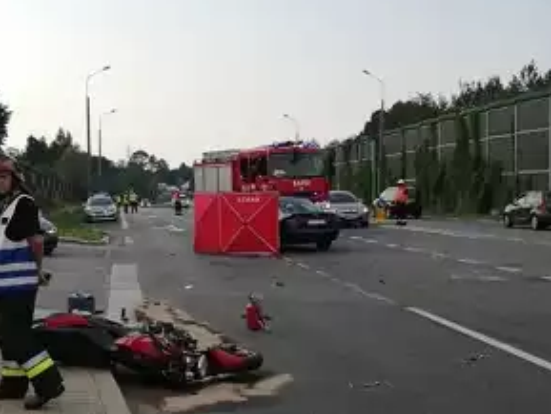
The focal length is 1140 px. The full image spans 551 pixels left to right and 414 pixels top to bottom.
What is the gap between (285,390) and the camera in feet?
30.7

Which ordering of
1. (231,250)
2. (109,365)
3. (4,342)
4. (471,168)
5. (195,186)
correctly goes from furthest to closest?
(471,168), (195,186), (231,250), (109,365), (4,342)

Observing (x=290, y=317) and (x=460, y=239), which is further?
(x=460, y=239)

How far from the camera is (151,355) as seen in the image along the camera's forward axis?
9.53 m

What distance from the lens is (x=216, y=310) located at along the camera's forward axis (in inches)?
603

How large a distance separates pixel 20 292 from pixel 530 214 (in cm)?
3859

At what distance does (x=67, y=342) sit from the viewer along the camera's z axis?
9837 millimetres

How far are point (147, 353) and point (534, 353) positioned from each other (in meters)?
3.93

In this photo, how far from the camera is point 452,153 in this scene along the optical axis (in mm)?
68628

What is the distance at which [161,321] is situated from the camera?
12168 mm

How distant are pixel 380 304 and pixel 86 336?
6.94 m

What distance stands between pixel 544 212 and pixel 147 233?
1508 centimetres

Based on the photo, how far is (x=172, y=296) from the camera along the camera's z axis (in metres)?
17.3

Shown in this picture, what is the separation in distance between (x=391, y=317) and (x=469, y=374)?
173 inches

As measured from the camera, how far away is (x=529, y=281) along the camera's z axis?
19433 millimetres

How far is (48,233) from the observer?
91.4ft

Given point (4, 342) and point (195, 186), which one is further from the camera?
point (195, 186)

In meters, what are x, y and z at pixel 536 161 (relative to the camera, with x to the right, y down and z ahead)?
(13.32, -2.33, 58.38)

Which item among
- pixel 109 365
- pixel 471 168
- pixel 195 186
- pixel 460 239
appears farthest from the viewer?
pixel 471 168

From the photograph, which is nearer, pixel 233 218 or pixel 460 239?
pixel 233 218

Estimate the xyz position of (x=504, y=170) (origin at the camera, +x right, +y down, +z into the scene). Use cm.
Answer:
(1245, -197, 6228)

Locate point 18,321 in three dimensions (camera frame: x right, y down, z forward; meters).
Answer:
(-1.84, 0.82, 8.18)

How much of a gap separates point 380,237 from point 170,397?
90.3 ft
